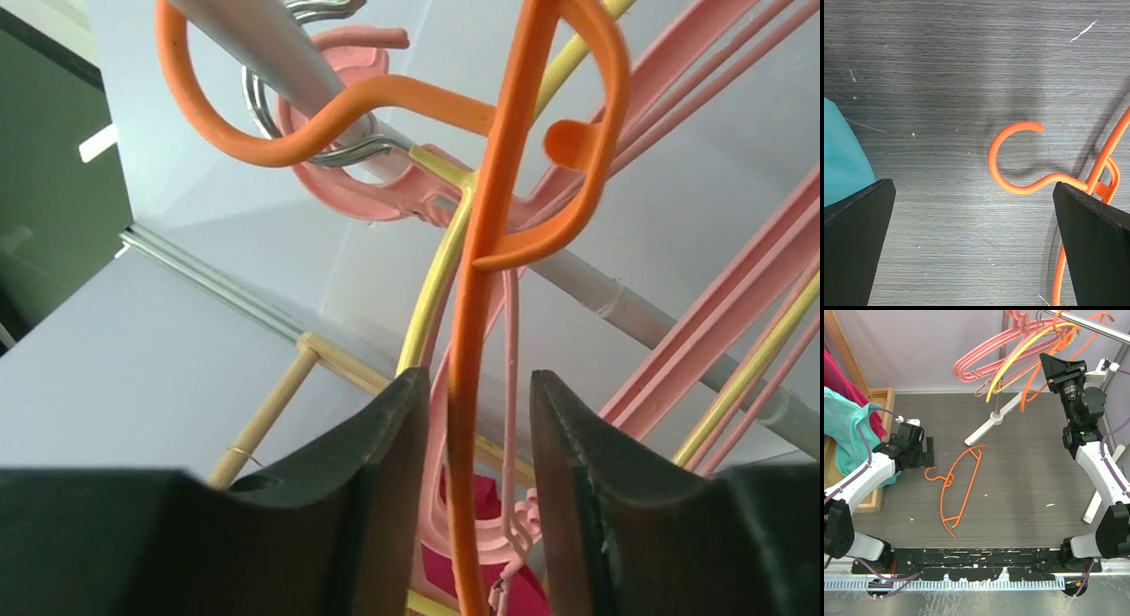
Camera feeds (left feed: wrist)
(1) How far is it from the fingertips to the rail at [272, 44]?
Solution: Looks like 0.106 m.
